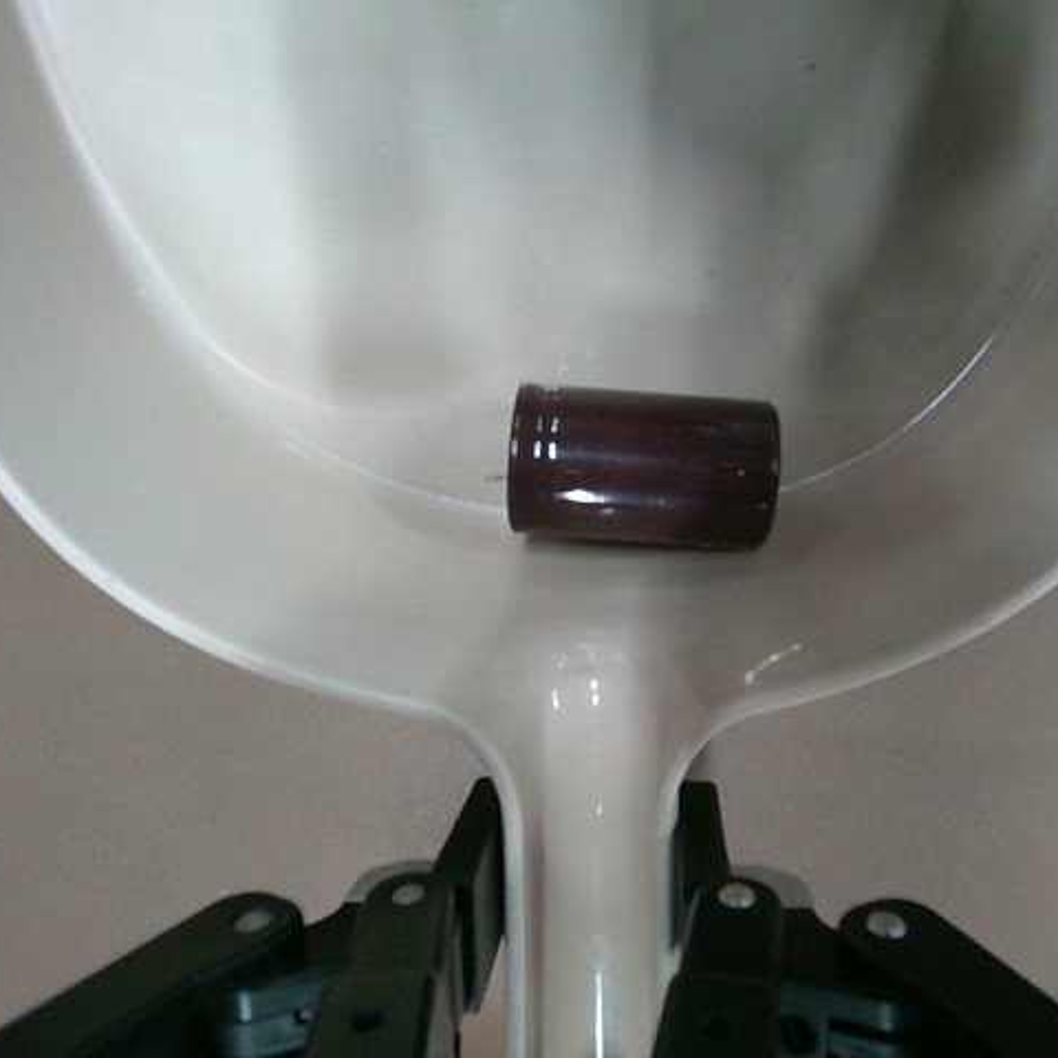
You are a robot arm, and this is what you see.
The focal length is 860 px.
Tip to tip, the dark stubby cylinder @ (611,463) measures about 4.9 cm.
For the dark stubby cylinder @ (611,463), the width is 2.8 cm.
